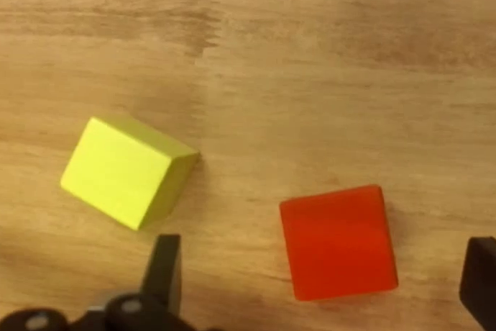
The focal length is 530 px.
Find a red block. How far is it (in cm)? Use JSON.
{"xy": [336, 227], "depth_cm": 16.5}
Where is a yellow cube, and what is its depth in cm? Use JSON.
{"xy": [129, 168], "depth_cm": 18.2}
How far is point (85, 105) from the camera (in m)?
0.216
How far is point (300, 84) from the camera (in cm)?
19.8
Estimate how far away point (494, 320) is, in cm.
14.2
